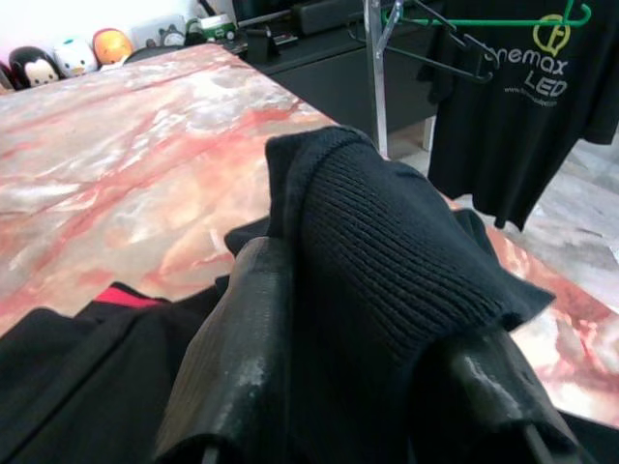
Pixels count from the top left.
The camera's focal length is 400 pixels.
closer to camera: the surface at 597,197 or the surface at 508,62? the surface at 508,62
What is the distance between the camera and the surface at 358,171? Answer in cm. 8.4 centimeters
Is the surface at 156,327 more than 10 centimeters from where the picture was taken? yes
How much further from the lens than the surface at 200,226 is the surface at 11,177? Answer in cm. 9.9 centimeters
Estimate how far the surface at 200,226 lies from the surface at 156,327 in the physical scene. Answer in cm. 14.7 centimeters
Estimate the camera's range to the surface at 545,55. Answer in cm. 81.5 centimeters
